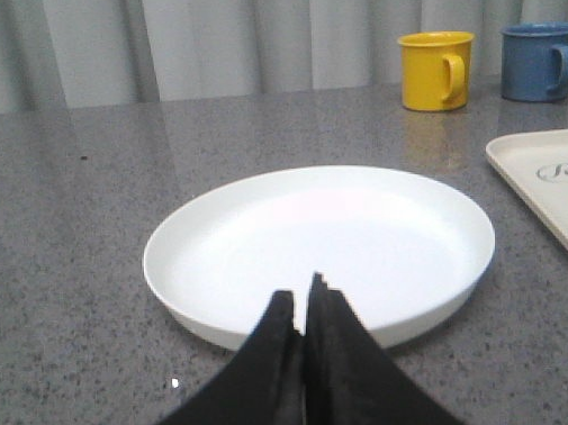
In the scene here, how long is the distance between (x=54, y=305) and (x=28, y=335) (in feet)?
0.081

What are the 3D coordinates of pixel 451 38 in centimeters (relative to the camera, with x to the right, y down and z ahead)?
(17.7, -18.4, 57.6)

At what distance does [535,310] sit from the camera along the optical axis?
9.63 inches

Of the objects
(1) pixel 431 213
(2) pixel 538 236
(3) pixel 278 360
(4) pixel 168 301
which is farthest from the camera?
(1) pixel 431 213

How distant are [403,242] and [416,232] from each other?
0.044ft

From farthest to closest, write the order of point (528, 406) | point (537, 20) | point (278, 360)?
1. point (537, 20)
2. point (528, 406)
3. point (278, 360)

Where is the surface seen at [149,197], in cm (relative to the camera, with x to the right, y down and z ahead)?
(-10.1, -1.2, 42.2)

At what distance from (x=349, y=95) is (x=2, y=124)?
1.355 ft

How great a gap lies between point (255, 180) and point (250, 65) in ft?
1.183

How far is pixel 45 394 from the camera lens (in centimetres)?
23.1

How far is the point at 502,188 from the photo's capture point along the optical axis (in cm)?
36.9

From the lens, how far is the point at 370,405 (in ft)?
0.229

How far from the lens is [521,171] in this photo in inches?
15.15

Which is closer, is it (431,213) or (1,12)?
(431,213)

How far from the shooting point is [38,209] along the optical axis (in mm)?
417

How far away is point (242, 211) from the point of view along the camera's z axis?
0.363 meters

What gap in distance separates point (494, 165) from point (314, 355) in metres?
0.325

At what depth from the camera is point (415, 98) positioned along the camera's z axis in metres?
0.564

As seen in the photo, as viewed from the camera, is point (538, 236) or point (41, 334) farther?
point (538, 236)

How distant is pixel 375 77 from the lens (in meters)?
0.708

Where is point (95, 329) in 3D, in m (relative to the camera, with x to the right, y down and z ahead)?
(-0.090, 0.056, 0.269)

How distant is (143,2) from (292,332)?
64.7 cm

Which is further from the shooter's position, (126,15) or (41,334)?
(126,15)
